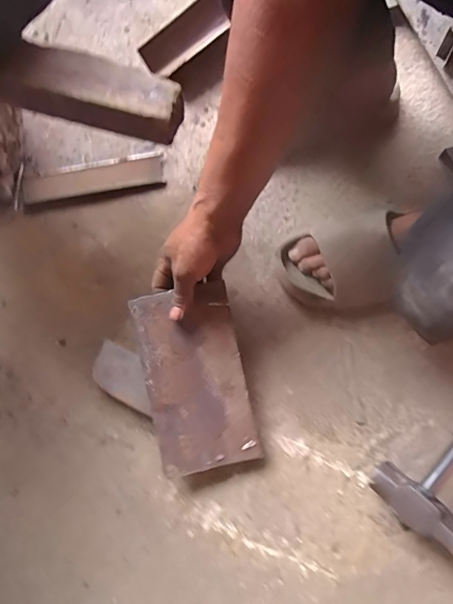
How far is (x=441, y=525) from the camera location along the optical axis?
16.34 inches

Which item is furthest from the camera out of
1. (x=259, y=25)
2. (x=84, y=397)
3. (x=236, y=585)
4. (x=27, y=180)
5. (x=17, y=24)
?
(x=27, y=180)

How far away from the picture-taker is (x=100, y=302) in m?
0.566

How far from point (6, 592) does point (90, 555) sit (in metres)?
0.105

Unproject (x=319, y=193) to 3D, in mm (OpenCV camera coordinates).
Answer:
(134, -157, 598)

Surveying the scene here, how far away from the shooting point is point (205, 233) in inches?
16.81

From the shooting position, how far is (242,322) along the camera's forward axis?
55.5cm

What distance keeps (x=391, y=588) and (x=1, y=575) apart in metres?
0.454

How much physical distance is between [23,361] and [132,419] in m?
0.164

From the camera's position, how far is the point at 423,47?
63.5 centimetres

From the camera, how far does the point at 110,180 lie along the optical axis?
1.987ft

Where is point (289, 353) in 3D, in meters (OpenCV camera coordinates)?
(0.083, 0.068, 0.543)

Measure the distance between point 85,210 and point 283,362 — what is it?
35.3 cm

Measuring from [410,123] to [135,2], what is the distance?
0.491m

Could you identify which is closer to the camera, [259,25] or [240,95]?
[259,25]

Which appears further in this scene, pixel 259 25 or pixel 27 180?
pixel 27 180

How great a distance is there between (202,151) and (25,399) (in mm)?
426

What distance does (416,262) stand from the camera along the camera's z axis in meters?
0.427

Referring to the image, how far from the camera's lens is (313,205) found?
59.4cm

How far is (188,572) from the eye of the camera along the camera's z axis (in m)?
0.482

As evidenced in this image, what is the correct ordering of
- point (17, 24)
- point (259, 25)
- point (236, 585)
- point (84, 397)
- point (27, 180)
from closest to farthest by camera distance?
point (259, 25) → point (17, 24) → point (236, 585) → point (84, 397) → point (27, 180)

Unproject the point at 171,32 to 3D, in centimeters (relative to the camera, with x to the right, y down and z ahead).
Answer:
(-8.6, -41.7, 63.8)
